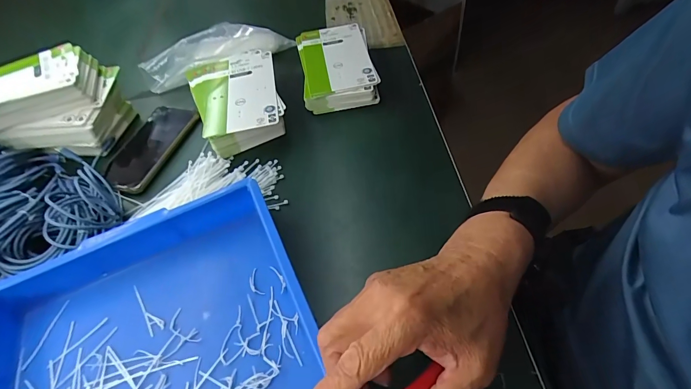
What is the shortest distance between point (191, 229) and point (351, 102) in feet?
0.911

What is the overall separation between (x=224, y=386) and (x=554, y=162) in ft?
1.172

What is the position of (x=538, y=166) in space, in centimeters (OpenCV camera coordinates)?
(17.9, -2.6, 33.8)

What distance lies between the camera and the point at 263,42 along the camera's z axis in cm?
65.6

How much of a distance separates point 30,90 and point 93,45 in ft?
3.037

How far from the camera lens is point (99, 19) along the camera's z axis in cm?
110.2

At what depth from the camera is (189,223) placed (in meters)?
0.404

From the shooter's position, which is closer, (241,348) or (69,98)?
(241,348)

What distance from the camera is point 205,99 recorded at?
1.764 ft

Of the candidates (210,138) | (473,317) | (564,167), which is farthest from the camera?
(210,138)

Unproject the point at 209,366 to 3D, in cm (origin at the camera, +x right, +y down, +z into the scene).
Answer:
(-12.0, 15.3, 32.2)

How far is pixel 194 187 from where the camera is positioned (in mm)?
450

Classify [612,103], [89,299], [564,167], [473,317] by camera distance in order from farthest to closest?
[89,299] → [564,167] → [612,103] → [473,317]

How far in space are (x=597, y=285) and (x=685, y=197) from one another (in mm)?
103

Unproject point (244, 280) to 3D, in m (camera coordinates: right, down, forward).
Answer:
(-0.104, 0.088, 0.372)

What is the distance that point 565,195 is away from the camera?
322 millimetres

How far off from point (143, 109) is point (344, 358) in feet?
1.976

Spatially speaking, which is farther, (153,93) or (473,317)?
(153,93)

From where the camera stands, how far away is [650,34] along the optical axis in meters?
0.263

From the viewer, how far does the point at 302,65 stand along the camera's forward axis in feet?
1.979

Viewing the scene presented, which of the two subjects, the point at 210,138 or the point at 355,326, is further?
the point at 210,138

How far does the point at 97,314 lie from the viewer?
366 millimetres

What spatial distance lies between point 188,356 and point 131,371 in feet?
0.168
